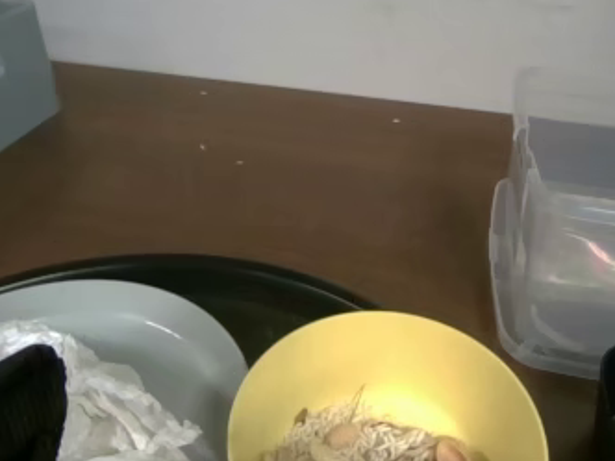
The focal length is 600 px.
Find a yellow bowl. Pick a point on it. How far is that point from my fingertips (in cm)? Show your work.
Where the fingertips would meet: pixel (345, 380), depth: about 9.5 cm
Yellow bowl: pixel (439, 386), depth: about 26.6 cm
Ahead = object depth - fingertip depth = 26.6 - 9.5 = 17.1 cm
Right of the fingertips: about 4.2 cm
Down from the fingertips: about 6.6 cm
Straight-line distance = sqrt(ahead^2 + right^2 + down^2) = sqrt(17.1^2 + 4.2^2 + 6.6^2) = 18.8 cm
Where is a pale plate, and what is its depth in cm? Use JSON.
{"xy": [143, 328], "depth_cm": 31.8}
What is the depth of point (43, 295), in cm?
31.8
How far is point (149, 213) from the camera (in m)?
0.430
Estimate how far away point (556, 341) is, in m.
0.310
